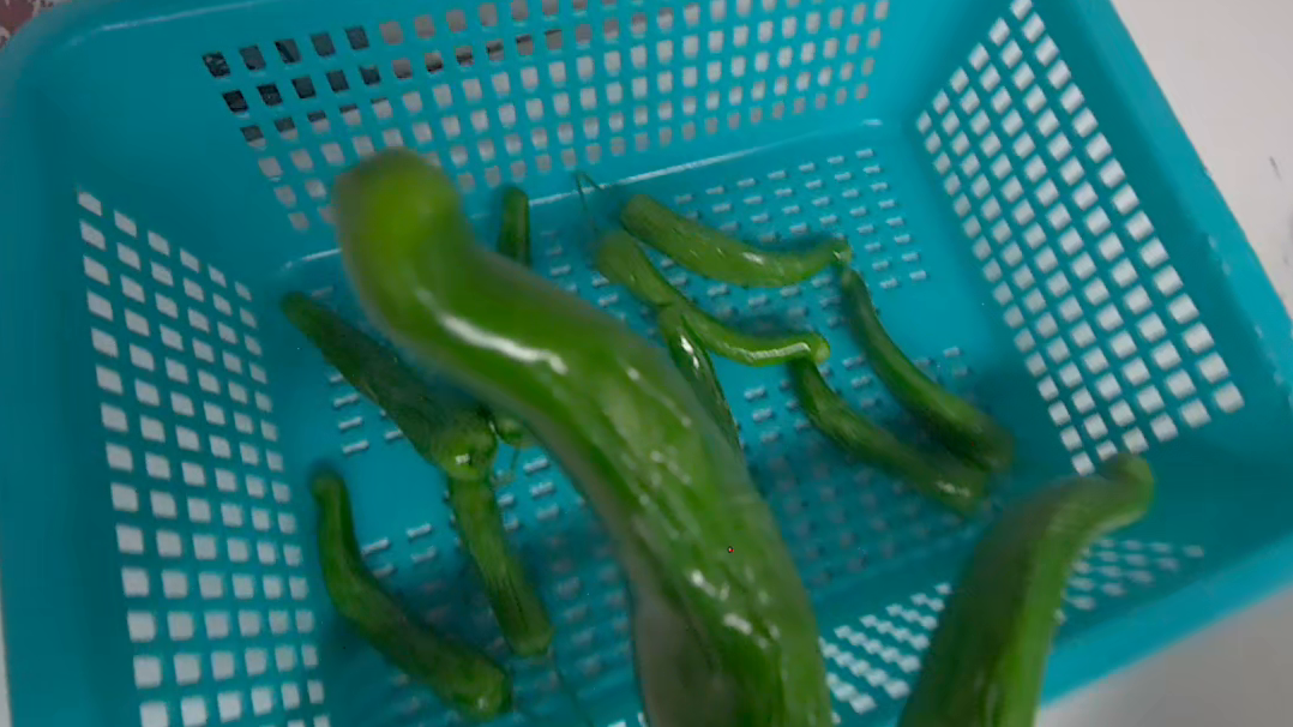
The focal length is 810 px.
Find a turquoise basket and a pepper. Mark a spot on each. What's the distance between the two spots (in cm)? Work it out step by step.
Turquoise basket: pixel (852, 59), depth ≈ 34.6 cm
Pepper: pixel (459, 673), depth ≈ 26.0 cm
Offset in the image plane ≈ 25.7 cm
Depth offset = 34.6 - 26.0 = 8.6 cm
Straight-line distance = √(offset in the image plane² + depth offset²) = √(25.7² + 8.6²) = 27.1 cm
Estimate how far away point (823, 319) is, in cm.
34.3
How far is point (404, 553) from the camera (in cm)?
28.8
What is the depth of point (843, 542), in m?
0.314
